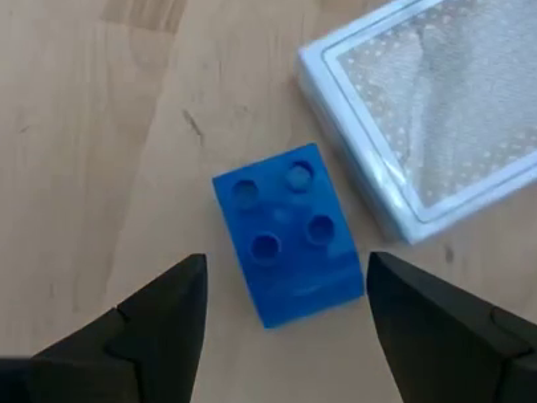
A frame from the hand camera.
### Sweeping your gaze down the frame from its upper edge, which would you notice first, the small blue brick at (291, 232) or the white packet at (481, 88)?
The white packet

### Would a rightward swipe starting at the white packet at (481, 88), as seen by the camera, head toward the small blue brick at (291, 232)?
No

### Moving rightward in the image from the white packet at (481, 88), is the gripper heading away from or toward the small blue brick at (291, 232)?
Away from

